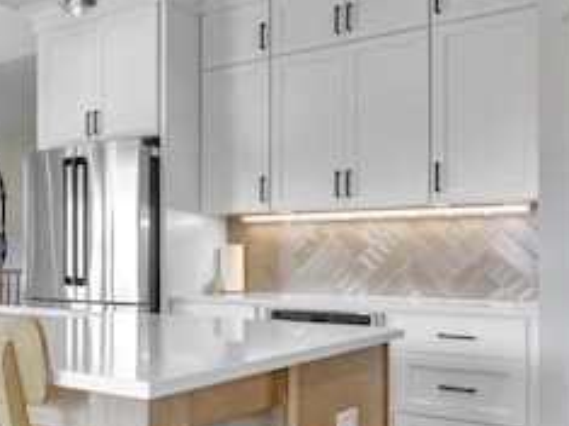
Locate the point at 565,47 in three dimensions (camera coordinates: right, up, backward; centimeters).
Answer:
(104, 64, -334)

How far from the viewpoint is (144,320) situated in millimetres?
2471

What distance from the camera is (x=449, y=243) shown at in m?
4.16

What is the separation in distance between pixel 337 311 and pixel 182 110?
1.43m

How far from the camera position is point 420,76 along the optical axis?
3872mm

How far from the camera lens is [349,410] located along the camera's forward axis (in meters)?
2.02

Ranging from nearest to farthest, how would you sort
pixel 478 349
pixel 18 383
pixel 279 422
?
1. pixel 18 383
2. pixel 279 422
3. pixel 478 349

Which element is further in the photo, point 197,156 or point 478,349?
point 197,156

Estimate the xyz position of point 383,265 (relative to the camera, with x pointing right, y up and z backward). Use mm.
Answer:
(490, -282, -4297)

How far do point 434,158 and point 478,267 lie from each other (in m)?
0.62

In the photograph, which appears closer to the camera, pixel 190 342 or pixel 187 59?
pixel 190 342

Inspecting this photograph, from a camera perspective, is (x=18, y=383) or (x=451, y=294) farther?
(x=451, y=294)

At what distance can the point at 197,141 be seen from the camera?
4407 mm

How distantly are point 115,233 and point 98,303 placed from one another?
419 mm

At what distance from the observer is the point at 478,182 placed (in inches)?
147

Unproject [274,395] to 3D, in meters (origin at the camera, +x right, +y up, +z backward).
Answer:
(-0.03, -0.40, -1.71)

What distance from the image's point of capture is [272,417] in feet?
5.72

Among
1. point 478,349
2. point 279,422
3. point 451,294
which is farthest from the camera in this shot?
point 451,294

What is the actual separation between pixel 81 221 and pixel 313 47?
1.58m

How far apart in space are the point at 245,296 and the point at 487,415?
1.30 m

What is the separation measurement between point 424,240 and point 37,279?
2210 millimetres

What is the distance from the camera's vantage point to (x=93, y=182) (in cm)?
426

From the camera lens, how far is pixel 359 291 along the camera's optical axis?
4.33m
